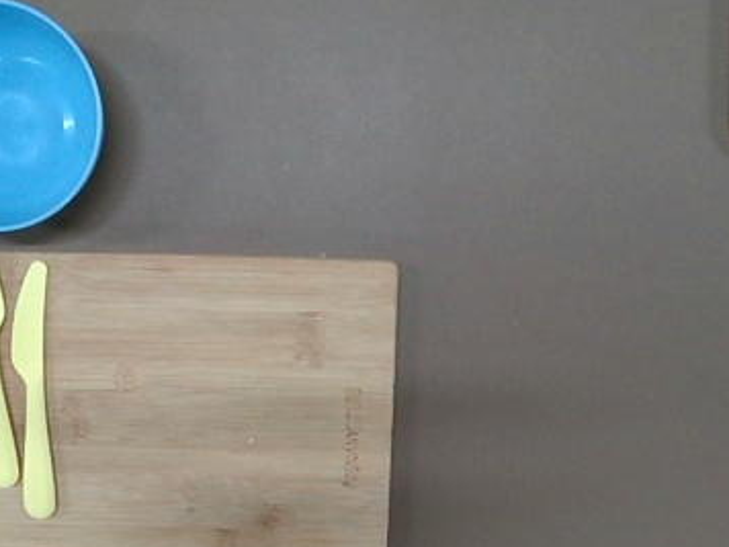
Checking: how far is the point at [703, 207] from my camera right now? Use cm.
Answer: 54.1
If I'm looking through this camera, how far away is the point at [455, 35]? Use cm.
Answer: 52.6
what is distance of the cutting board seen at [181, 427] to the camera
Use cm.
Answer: 51.5
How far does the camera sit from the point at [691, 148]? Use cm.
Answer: 53.9
